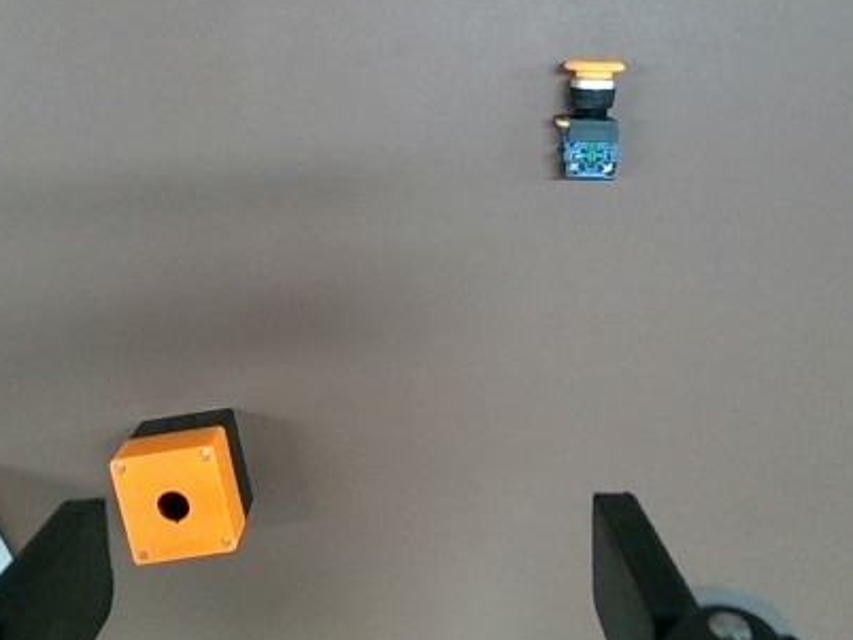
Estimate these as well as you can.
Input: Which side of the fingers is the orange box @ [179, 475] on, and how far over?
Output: left by 0.136 m
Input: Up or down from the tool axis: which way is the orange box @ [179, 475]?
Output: down
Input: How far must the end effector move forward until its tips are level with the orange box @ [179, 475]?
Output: around 0.368 m
